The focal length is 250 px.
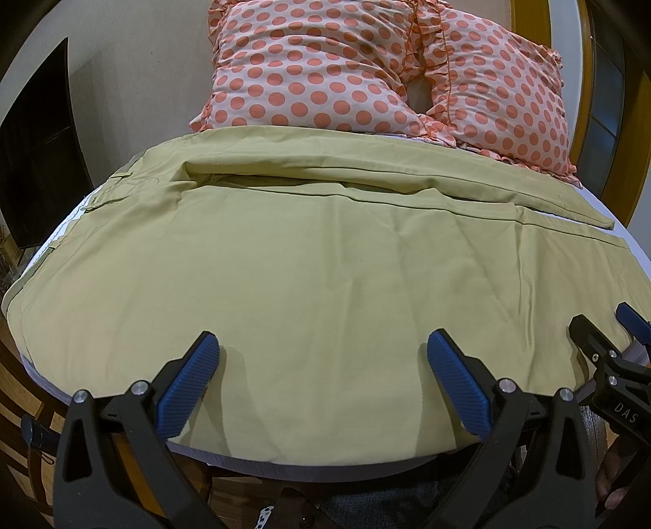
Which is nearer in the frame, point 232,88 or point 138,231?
point 138,231

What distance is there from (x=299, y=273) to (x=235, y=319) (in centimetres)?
4.7

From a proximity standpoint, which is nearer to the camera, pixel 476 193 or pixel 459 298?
pixel 459 298

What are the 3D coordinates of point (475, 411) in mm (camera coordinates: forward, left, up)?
(61, -50, -48)

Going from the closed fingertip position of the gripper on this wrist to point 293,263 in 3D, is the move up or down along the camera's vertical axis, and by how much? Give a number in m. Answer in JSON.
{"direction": "up", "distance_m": 0.037}

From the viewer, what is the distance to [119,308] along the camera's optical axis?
123 mm

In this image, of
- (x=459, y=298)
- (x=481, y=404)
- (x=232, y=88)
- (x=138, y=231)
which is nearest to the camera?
(x=481, y=404)

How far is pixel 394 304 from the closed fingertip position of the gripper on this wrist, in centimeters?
4.0

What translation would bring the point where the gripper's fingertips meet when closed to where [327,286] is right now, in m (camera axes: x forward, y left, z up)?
(0.011, -0.002, 0.023)

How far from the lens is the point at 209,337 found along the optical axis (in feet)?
0.331

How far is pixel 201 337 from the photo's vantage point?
0.100 metres

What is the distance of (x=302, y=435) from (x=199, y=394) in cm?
4.5

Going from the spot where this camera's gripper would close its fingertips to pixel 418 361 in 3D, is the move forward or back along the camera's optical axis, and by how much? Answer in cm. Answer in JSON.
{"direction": "back", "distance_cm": 2.4}

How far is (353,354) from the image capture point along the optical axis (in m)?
0.111

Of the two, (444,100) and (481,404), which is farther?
(444,100)

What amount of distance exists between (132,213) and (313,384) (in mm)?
223

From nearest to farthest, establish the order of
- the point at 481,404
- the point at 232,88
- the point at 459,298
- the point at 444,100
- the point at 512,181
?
the point at 481,404 → the point at 459,298 → the point at 512,181 → the point at 232,88 → the point at 444,100

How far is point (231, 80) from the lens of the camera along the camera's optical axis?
34.9 centimetres

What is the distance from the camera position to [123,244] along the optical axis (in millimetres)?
166

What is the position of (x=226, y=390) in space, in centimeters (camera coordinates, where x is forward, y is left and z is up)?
(9.6, 4.4, -5.6)

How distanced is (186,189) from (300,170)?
0.402 feet

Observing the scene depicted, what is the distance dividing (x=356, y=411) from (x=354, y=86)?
1.575ft

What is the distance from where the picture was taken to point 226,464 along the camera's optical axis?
0.257 ft

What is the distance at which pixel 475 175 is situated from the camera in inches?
10.23

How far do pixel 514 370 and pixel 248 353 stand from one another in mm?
138

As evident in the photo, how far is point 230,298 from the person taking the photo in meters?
0.135

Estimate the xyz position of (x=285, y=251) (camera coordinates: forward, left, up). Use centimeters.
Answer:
(16.4, 2.6, 1.0)
